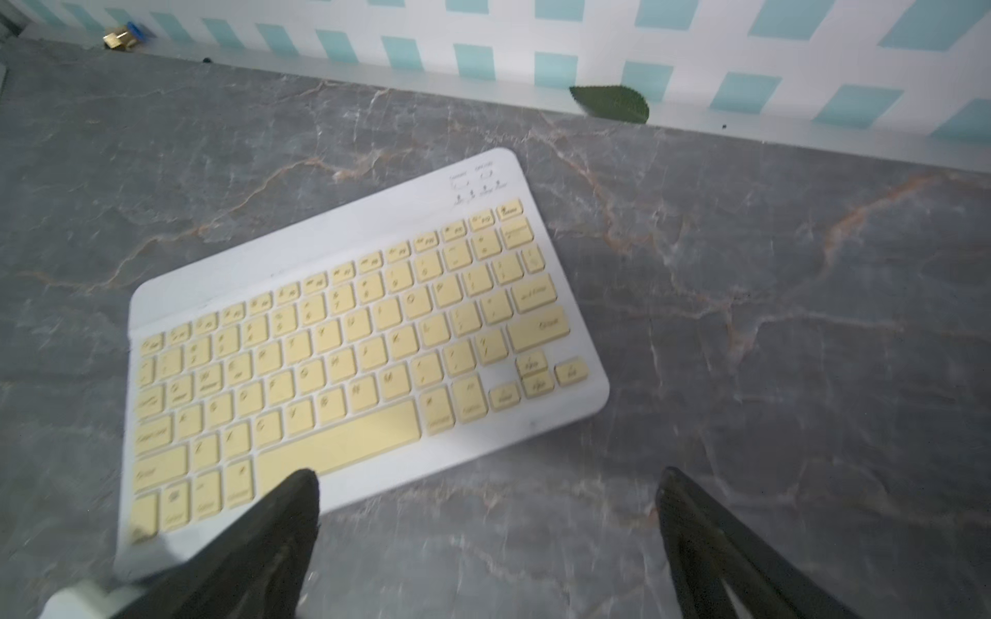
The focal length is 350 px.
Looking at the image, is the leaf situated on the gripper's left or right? right
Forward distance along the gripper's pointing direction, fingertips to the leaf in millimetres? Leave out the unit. 211
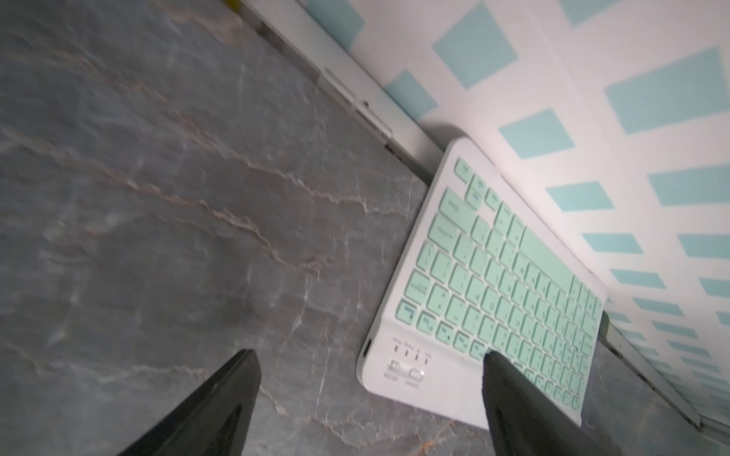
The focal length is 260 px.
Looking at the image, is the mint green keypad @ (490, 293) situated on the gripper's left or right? right
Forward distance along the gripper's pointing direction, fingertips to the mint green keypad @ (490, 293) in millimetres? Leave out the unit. 79
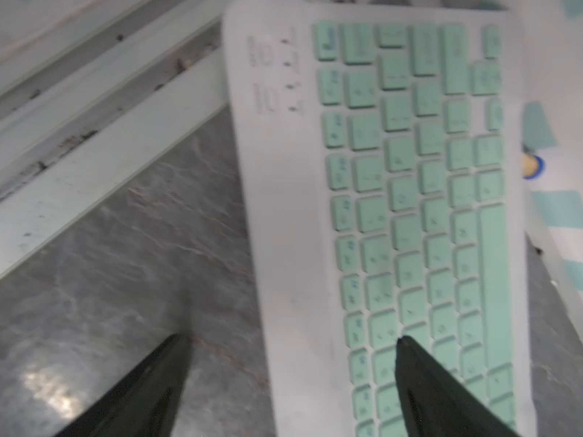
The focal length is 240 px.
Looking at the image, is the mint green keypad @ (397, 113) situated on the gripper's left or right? right
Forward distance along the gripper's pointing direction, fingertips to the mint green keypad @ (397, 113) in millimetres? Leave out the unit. 58
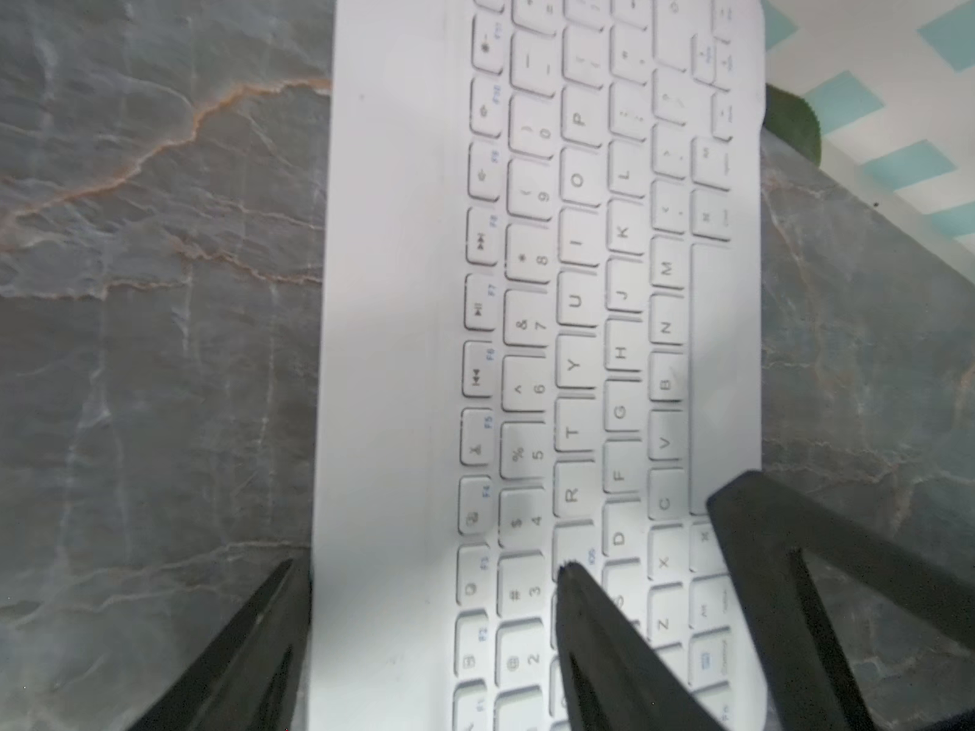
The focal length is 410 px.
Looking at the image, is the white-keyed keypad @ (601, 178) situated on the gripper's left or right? right
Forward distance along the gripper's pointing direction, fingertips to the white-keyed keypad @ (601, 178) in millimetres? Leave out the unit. 69
